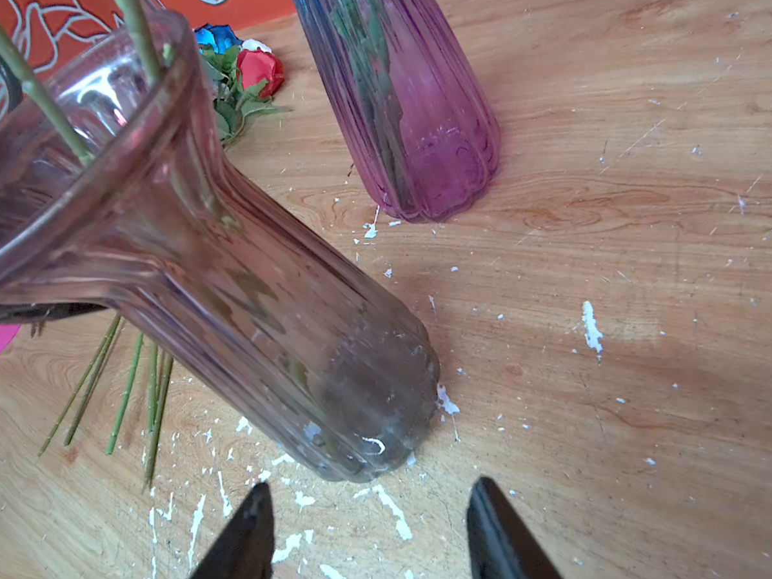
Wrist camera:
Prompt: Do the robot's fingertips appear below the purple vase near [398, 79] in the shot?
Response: Yes.

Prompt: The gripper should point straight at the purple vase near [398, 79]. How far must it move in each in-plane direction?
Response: 0.012 m to the right, 0.061 m up.

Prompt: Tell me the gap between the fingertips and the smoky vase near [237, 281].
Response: 0.084 m.

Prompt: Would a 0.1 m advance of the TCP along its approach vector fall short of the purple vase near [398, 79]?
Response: Yes.

